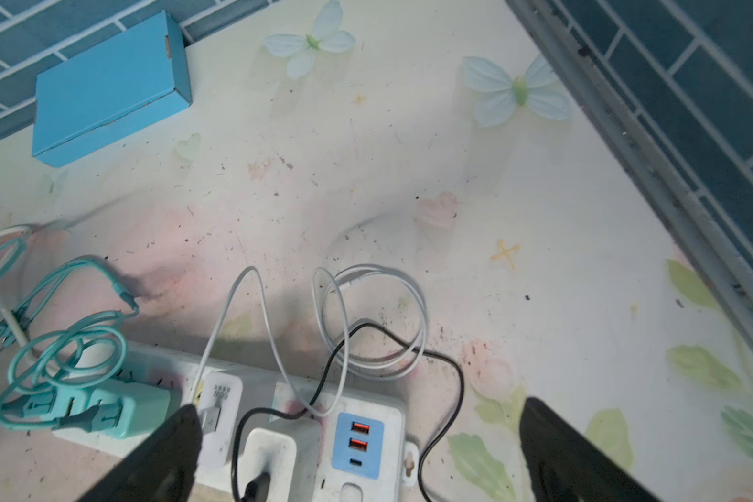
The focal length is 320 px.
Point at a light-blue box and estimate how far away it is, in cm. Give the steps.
Position in the image: (120, 87)
Edge pixels: (33, 130), (185, 54)
Size in pixels = √((185 - 33)² + (130 - 54)²) = 170 px
Actual size ≈ 21.0 cm
Distance from the camera = focal length · actual size / size in pixels = 320 · 21.0 / 170 = 39.5 cm
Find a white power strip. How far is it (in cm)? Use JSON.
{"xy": [164, 368], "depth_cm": 26.5}
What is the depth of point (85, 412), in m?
0.211
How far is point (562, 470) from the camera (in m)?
0.074
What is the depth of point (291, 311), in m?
0.298
